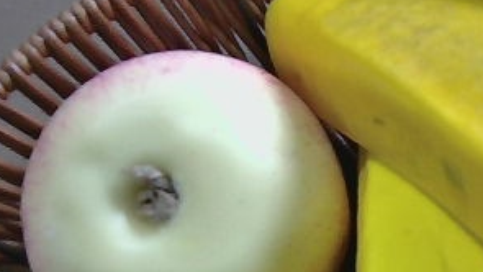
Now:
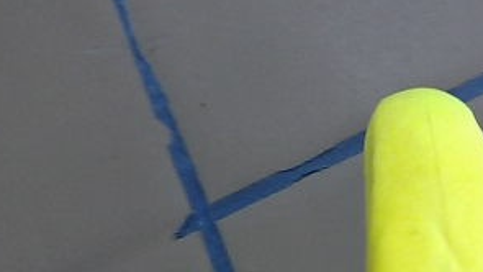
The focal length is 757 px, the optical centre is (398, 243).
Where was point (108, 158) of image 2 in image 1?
out of view
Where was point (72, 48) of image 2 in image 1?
out of view
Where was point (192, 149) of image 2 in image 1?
out of view
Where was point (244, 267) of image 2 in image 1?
out of view
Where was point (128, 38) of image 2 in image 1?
out of view
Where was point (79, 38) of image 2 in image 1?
out of view
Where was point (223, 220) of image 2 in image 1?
out of view
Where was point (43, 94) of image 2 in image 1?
out of view
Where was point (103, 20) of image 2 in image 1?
out of view
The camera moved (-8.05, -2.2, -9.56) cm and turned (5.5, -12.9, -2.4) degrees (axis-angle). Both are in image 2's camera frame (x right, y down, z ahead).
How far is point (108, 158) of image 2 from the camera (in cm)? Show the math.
Same point in image 1: out of view, so can't triangulate
Estimated depth ~ 40.3 cm
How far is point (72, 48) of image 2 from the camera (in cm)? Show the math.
Same point in image 1: out of view, so can't triangulate
Estimated depth ~ 42.2 cm
